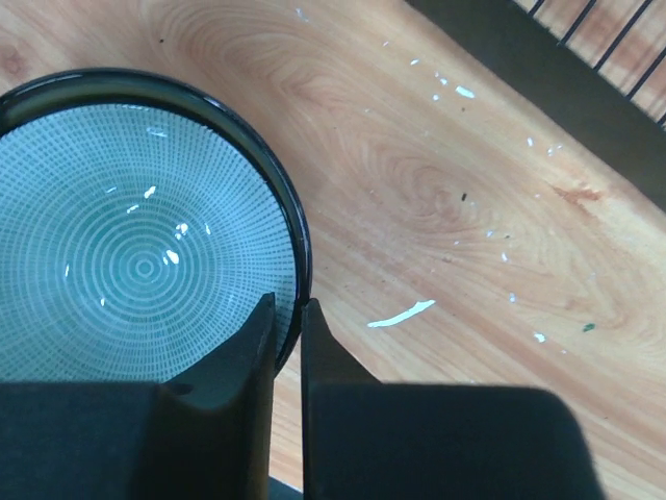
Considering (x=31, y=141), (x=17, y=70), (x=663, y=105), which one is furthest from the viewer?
(x=663, y=105)

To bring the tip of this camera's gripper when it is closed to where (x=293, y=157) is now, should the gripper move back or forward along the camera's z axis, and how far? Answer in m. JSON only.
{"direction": "forward", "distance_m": 0.053}

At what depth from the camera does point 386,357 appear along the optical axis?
22.5 cm

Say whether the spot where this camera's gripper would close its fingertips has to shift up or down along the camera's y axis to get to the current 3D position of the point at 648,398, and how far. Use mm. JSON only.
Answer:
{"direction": "down", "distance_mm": 59}

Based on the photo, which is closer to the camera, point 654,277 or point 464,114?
point 464,114

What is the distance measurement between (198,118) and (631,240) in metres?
0.209

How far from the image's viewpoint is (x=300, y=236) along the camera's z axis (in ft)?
0.471

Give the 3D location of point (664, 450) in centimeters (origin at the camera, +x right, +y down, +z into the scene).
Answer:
(17.8, 10.8, 25.0)

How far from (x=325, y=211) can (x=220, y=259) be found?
6.7 cm

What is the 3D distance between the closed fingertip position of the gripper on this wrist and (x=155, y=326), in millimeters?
51

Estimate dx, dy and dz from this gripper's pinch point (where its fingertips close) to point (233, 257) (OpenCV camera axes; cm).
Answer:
(-2.1, -1.6, 0.5)

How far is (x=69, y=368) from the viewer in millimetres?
144

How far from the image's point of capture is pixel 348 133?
202 mm

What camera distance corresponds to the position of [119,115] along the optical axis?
13.4 centimetres

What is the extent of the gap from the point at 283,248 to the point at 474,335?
12.7 centimetres

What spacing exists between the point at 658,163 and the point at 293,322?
139 millimetres

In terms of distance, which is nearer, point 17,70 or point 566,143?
point 17,70

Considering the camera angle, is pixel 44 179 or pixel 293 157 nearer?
pixel 44 179

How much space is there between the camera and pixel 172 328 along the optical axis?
15.7 centimetres

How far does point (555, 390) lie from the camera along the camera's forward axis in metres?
0.237

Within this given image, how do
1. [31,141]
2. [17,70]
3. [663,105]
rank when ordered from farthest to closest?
[663,105] → [17,70] → [31,141]

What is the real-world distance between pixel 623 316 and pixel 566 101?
12.5 centimetres

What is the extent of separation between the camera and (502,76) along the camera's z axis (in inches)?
7.39

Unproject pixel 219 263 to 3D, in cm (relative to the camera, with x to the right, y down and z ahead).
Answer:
(-4.0, 0.5, 15.6)

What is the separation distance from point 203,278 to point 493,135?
0.471 feet

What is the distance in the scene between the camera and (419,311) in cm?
22.2

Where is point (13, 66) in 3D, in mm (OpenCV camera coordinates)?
(-138, -79, 183)
